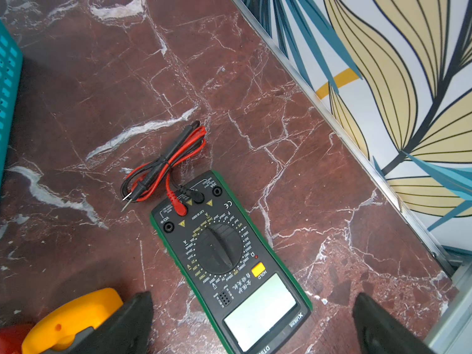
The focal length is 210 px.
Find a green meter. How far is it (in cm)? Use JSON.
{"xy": [255, 303], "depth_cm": 19.9}
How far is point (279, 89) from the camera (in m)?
0.271
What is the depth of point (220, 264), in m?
0.200
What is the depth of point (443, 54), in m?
0.179
